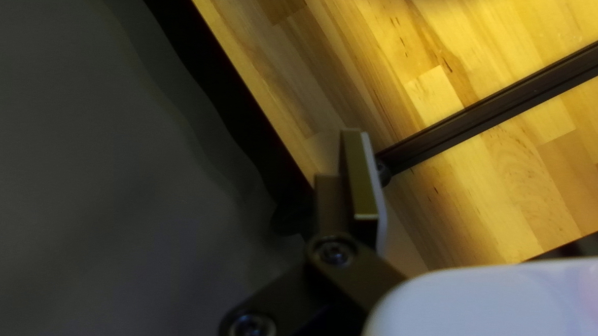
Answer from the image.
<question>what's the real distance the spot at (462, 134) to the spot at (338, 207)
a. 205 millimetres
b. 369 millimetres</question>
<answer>b</answer>
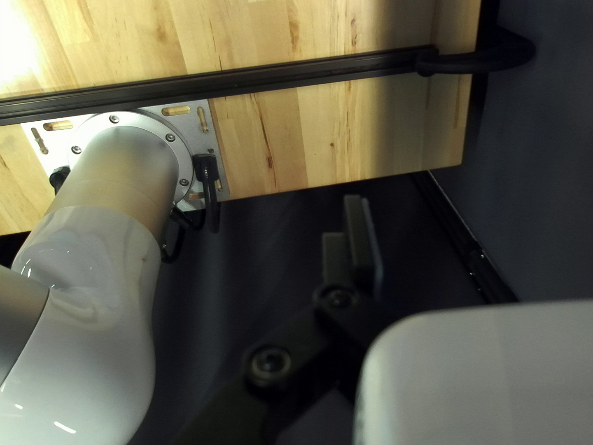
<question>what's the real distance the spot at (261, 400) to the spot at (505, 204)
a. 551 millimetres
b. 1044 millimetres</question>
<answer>a</answer>
